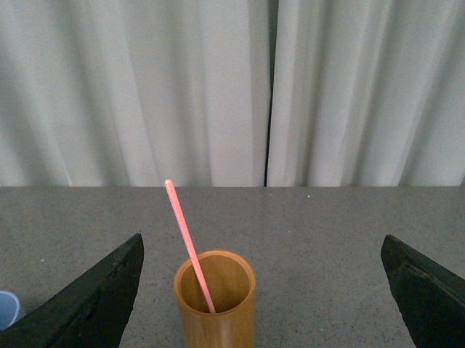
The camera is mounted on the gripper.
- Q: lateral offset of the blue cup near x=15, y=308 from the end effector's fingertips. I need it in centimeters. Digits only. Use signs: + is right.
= -24.0
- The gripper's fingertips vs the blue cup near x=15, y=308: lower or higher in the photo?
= higher
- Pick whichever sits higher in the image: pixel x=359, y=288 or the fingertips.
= the fingertips
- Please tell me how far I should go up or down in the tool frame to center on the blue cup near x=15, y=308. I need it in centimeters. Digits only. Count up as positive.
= -20.5
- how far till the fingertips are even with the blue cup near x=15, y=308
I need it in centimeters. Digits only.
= 11.8
